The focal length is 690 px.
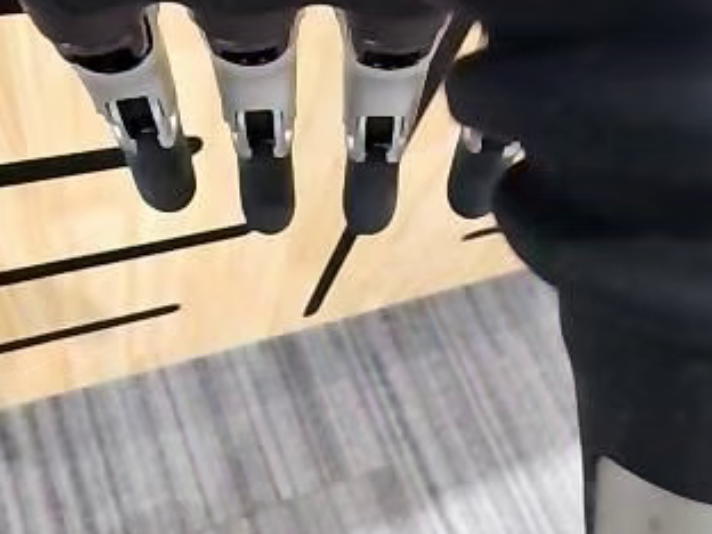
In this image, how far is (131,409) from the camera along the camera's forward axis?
25.27 inches

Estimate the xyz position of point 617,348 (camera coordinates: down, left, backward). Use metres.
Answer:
(0.008, -0.026, -0.070)

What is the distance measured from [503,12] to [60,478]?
64.0cm

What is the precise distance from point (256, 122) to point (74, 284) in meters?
0.315

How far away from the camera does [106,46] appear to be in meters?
0.121

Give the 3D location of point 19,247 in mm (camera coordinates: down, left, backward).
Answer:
(-9, 181, -374)

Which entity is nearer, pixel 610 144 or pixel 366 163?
pixel 610 144

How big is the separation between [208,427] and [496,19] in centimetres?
63.1

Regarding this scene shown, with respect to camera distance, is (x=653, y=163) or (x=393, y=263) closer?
(x=653, y=163)

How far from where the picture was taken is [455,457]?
693mm

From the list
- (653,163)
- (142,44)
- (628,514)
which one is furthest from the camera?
(142,44)

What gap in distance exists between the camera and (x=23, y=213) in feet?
1.146

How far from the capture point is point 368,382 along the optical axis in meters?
0.712

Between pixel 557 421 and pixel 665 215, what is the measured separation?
72.9cm

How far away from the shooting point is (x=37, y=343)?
1.595ft

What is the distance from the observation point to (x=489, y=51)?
0.068 meters

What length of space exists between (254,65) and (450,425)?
0.617m

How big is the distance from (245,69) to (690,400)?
0.103 metres

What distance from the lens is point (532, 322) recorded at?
2.607 feet

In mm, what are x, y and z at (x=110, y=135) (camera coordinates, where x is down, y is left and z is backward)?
(-58, 111, -326)

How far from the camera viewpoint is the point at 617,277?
0.064m

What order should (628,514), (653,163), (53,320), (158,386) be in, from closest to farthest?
(653,163), (628,514), (53,320), (158,386)

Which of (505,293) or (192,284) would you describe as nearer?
(192,284)
